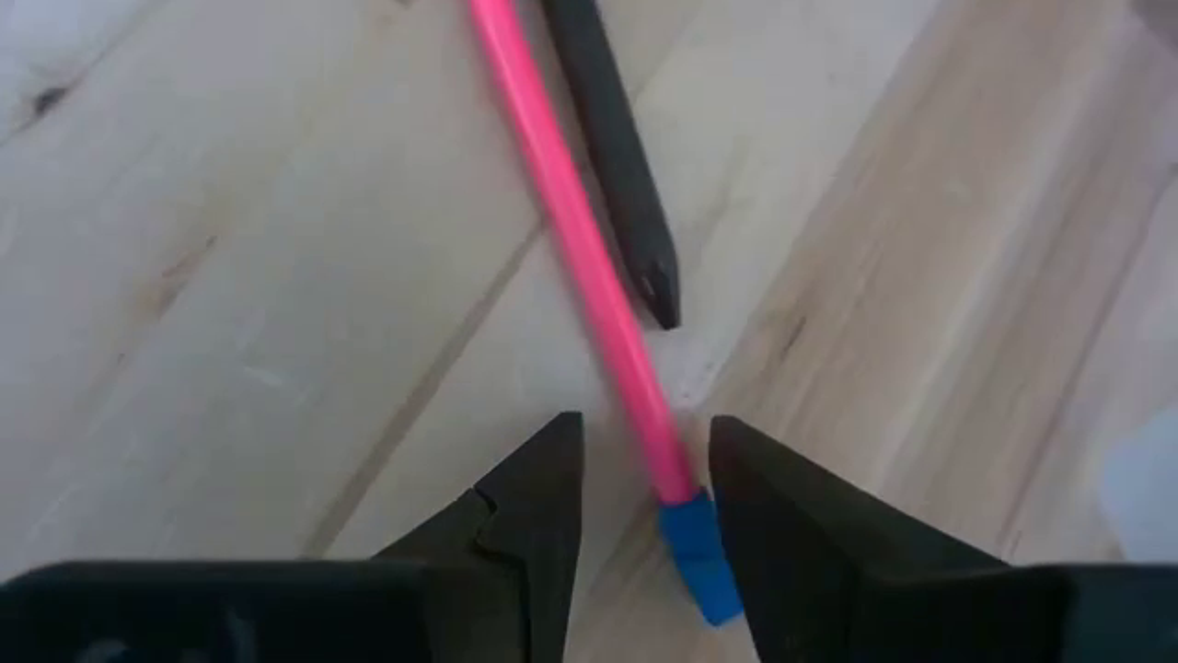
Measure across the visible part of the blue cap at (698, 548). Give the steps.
Real size ≈ 2.3 cm
Edge pixels: (682, 503), (725, 621)
Apparent size = √((725 − 682)² + (621 − 503)²) = 126 px
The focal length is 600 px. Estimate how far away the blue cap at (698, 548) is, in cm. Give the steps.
Depth = focal length × real size ÷ apparent size = 600 × 2.3 ÷ 126 = 11.0 cm
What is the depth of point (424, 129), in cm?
10.6
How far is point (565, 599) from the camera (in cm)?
8.7
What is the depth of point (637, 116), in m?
0.115
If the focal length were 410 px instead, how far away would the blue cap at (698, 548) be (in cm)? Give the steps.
Depth = focal length × real size ÷ apparent size = 410 × 2.3 ÷ 126 = 7.5 cm
